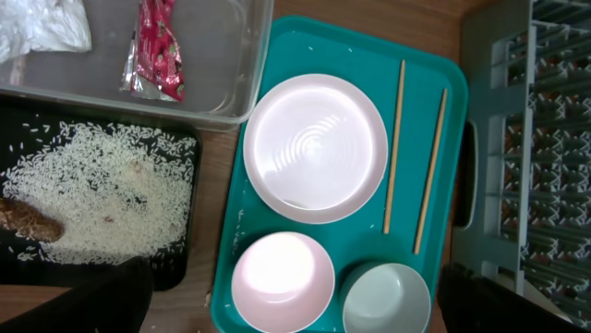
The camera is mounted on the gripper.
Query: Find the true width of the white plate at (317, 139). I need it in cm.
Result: approx. 18.4 cm
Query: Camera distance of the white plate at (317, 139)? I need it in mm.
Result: approx. 390 mm
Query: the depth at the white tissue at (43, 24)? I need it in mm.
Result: approx. 298 mm
